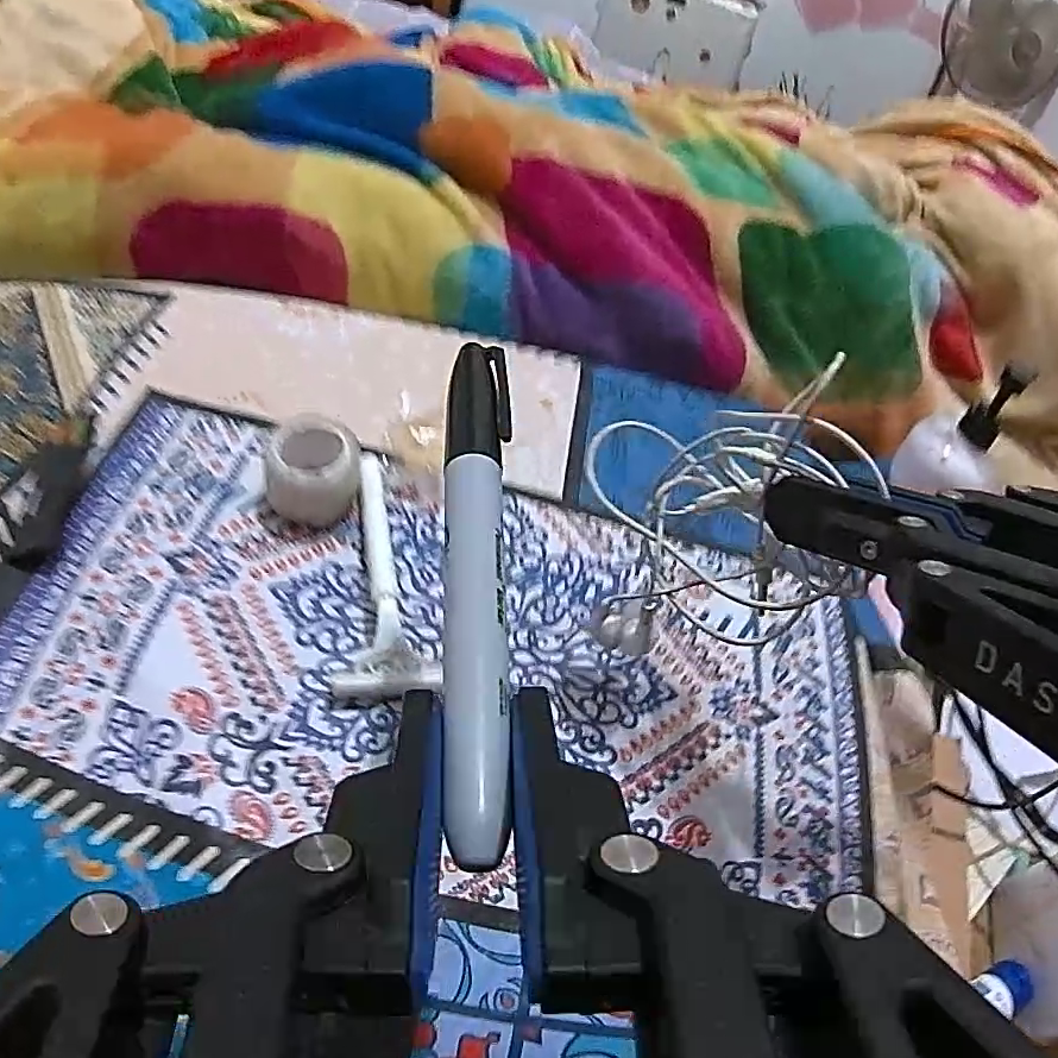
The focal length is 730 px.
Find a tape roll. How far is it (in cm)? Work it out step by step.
Location: (315, 452)
Edge pixels: (308, 524), (313, 415)
Size in the image = √((313 − 308)² + (524 − 415)²) = 109 px
Real size ≈ 4.2 cm
Distance from the camera = focal length × real size ÷ size in the image = 730 × 4.2 ÷ 109 = 28.1 cm
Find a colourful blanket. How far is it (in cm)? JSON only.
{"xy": [105, 119], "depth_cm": 40.5}
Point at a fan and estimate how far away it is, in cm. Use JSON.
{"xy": [1015, 43], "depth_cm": 105.9}
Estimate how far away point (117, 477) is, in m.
0.271
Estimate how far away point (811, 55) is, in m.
1.635
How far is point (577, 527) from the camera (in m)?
0.300
